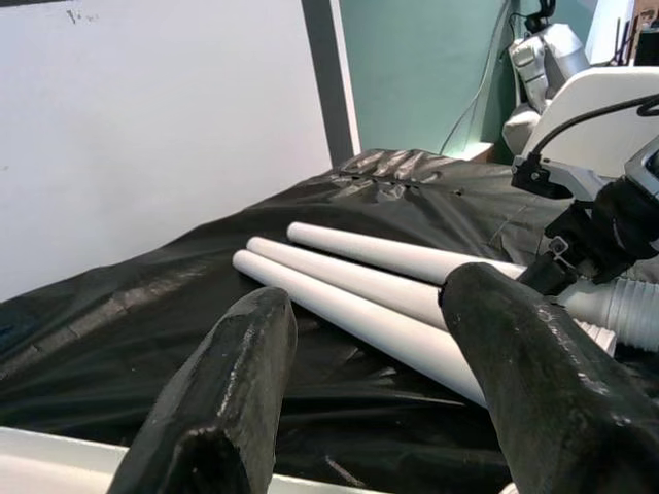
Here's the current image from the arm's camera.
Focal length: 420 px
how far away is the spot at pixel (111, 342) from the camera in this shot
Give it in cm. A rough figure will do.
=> The spot at pixel (111, 342) sits about 39 centimeters away.
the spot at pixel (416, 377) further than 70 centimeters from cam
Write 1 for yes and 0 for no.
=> 0
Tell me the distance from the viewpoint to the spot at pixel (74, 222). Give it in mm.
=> Maybe 521 millimeters.
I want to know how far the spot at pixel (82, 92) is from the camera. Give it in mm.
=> The camera is 504 millimeters from the spot at pixel (82, 92).
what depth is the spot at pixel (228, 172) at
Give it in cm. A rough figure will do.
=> Around 68 centimeters.
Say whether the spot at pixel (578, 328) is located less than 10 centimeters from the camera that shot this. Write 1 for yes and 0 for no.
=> 1
